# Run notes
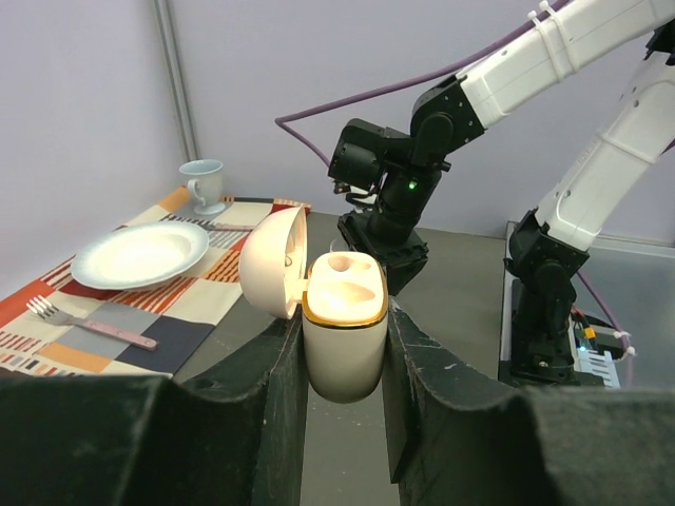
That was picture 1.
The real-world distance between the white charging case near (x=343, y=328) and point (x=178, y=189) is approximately 94.1 cm.
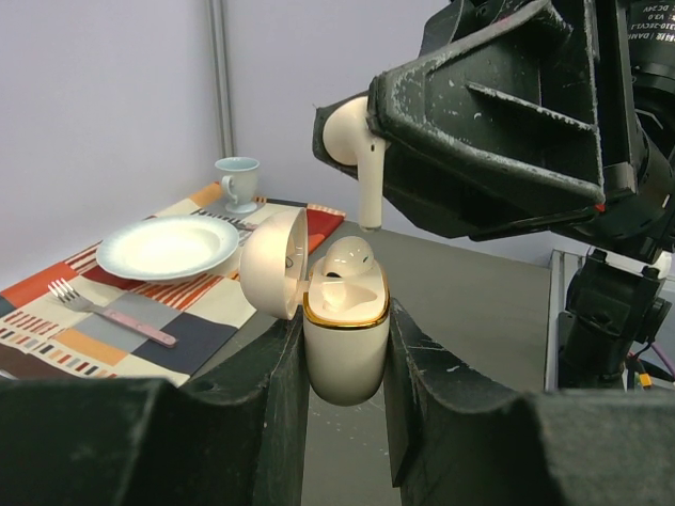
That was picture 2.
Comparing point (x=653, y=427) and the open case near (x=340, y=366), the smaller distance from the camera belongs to point (x=653, y=427).
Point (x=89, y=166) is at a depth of 68.9 cm.
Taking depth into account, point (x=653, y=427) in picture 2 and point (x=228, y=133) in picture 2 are 99.9 cm apart.
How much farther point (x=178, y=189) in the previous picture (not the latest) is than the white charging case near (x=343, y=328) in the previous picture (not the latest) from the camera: 84.6 cm.
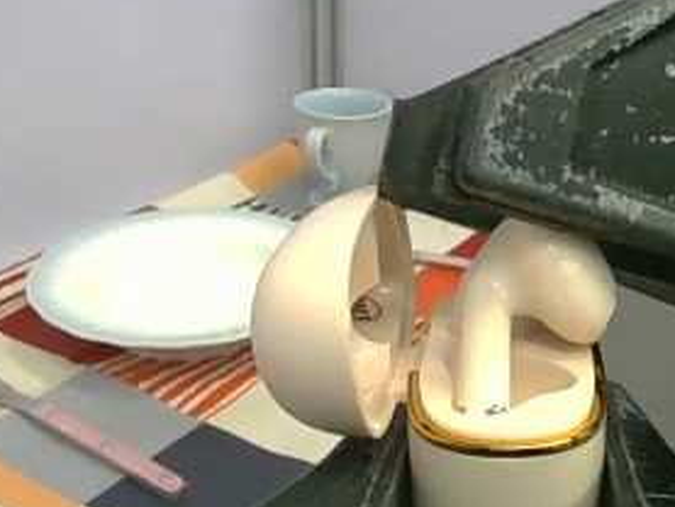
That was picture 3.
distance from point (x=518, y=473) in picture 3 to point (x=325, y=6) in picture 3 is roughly 93.2 cm
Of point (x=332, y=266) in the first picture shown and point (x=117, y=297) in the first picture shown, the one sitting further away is point (x=117, y=297) in the first picture shown.
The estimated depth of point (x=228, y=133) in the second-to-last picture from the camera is 94.9 cm.
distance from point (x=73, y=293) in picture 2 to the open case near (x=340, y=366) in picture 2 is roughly 60.7 cm
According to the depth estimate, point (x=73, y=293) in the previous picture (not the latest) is 58.2 cm from the camera.
